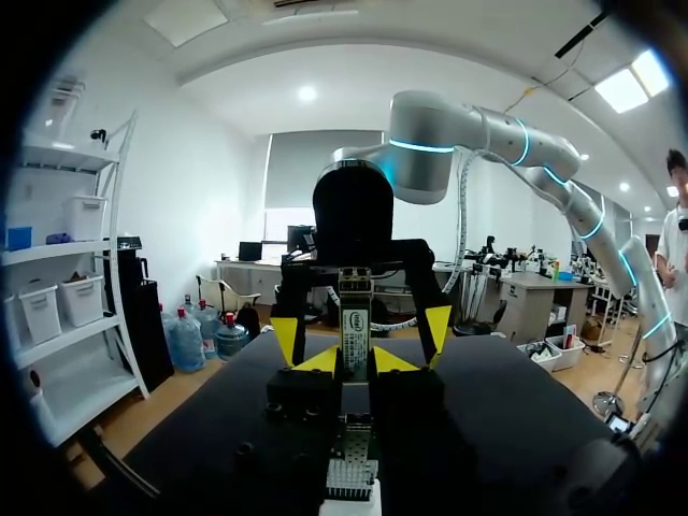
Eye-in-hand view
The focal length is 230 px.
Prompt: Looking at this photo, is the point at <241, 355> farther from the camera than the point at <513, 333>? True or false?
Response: False.

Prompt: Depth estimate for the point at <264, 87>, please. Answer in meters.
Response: ~1.61 meters.

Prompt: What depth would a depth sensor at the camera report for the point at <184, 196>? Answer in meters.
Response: ~1.69 meters.

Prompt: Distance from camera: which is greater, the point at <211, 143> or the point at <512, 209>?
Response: The point at <512, 209>.

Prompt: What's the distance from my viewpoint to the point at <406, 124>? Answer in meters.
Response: ~0.26 meters.

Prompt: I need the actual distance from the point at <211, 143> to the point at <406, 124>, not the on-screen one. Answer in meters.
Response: ~2.65 meters.

